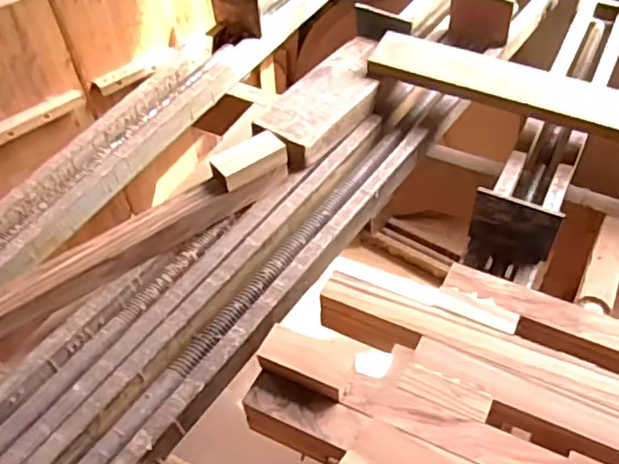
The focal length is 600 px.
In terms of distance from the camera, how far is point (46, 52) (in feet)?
3.69

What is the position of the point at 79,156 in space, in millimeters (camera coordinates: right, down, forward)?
(-373, -121, 1038)

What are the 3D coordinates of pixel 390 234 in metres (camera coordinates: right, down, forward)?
(0.282, 0.012, 2.051)

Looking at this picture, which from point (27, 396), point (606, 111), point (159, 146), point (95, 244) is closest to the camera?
point (27, 396)

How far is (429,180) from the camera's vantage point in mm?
1994

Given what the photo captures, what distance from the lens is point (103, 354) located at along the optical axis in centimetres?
77.0

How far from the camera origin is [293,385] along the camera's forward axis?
662 mm

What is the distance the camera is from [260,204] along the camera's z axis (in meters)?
0.93

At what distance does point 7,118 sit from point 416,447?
96.7 cm

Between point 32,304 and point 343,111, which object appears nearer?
point 32,304

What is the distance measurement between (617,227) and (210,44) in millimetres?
848

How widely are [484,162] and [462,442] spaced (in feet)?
1.84

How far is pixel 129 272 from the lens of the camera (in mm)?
850

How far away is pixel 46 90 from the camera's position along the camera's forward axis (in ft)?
3.83

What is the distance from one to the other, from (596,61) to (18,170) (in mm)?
1139

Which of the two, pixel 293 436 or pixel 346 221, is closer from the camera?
pixel 293 436

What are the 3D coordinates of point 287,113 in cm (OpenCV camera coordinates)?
(-3.2, -18.6, 97.6)

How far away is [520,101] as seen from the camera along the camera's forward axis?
943 millimetres

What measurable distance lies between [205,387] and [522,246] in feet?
1.47

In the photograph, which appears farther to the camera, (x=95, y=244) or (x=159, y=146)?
(x=159, y=146)

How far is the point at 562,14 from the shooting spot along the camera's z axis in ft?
4.20

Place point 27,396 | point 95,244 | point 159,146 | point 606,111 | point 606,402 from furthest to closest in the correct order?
point 159,146 > point 606,111 > point 95,244 > point 27,396 > point 606,402

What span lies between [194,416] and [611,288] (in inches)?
23.64
